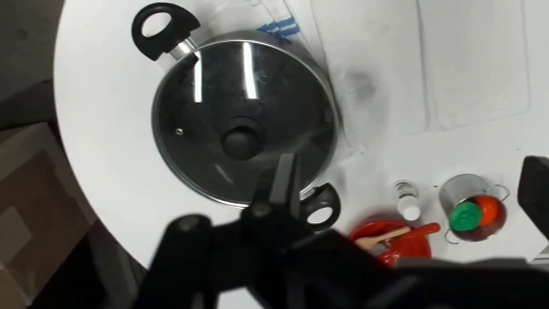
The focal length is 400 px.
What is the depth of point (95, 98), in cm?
62.7
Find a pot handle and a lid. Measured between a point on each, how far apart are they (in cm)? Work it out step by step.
Pot handle: at (183, 26), depth ≈ 49.0 cm
Lid: at (211, 101), depth ≈ 51.6 cm
Gap in the image plane ≈ 9.2 cm
Depth gap = 51.6 - 49.0 = 2.6 cm
Straight-line distance = √(gap in the image plane² + depth gap²) = √(9.2² + 2.6²) = 9.6 cm
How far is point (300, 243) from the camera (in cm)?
9.7
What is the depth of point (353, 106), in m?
0.64
